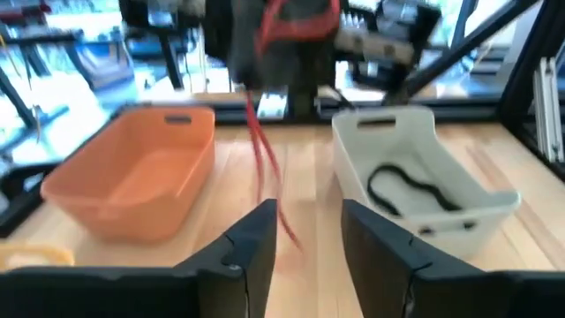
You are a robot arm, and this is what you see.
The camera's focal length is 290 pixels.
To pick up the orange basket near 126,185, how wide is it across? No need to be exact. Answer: about 0.21 metres
